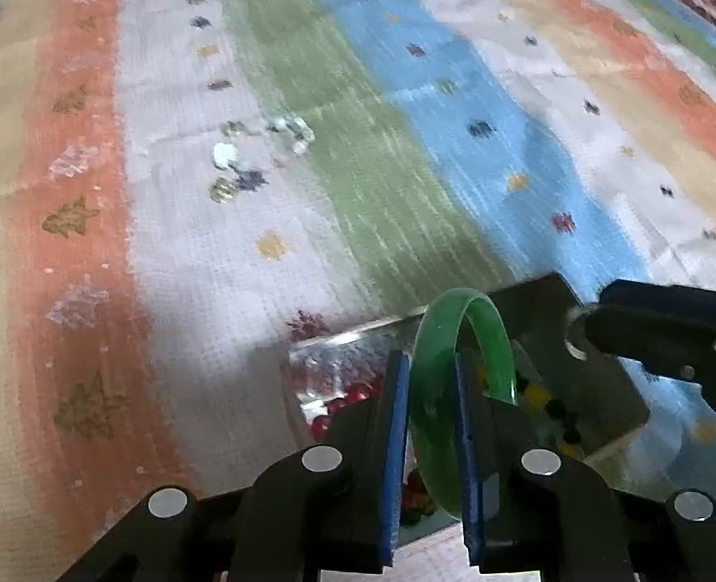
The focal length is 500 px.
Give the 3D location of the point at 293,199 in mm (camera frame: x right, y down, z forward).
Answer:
(-44, -61, 332)

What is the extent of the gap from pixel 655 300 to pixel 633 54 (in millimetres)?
538

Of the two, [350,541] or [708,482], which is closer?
[350,541]

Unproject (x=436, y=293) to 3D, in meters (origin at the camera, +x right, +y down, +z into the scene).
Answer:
(0.048, 0.001, 0.303)

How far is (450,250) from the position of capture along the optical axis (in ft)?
1.055

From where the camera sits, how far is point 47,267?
0.918ft

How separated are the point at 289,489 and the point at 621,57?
620mm

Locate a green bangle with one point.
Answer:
[462, 360]

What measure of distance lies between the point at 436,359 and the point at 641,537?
0.069 metres

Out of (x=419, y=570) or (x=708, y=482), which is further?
(x=708, y=482)

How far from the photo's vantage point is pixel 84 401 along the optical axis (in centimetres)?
23.7

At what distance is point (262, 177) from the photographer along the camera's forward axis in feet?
1.114

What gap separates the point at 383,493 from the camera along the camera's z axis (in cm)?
7.8

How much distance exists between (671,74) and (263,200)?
0.537 m

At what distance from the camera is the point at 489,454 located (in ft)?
0.267

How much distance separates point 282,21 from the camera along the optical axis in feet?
1.482

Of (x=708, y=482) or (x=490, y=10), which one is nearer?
(x=708, y=482)

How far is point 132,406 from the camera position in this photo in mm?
240
